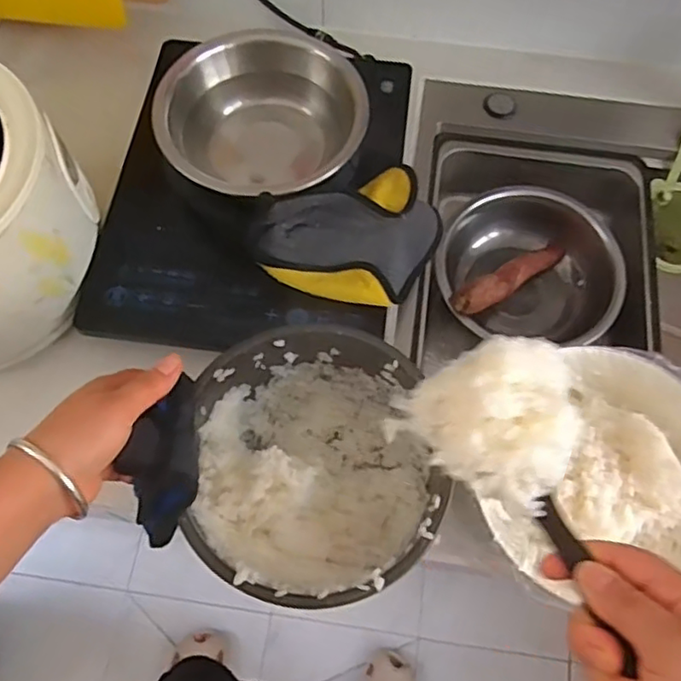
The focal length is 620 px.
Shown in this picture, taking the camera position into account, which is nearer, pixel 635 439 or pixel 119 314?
pixel 635 439

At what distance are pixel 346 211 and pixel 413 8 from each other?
12.88 inches

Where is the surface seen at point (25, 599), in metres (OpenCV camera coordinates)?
(-0.618, 0.508, 1.212)

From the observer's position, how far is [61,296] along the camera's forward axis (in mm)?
557

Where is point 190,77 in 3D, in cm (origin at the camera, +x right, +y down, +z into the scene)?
(-14.3, -25.2, 59.2)

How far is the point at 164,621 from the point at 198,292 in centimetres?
92.8

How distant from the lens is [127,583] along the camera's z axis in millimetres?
1269

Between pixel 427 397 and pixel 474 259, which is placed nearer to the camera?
pixel 427 397

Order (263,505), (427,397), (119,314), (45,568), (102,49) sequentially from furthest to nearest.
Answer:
(45,568), (102,49), (119,314), (263,505), (427,397)

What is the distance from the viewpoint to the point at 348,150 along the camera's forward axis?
557mm

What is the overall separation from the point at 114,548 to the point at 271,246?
966 mm

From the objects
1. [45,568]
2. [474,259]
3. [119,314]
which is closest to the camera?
[119,314]

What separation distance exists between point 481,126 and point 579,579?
55.9cm

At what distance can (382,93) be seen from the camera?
672 mm

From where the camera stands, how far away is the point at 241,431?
21.96 inches

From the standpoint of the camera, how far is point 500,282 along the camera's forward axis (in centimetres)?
68.2

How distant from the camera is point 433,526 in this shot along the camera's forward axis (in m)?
0.432

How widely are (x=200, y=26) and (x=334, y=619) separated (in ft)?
3.727

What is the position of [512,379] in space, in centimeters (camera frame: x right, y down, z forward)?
(9.6, 2.2, 34.6)

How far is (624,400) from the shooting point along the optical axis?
54.1cm

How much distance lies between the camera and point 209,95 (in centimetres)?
61.6

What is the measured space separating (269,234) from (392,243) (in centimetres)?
11.6
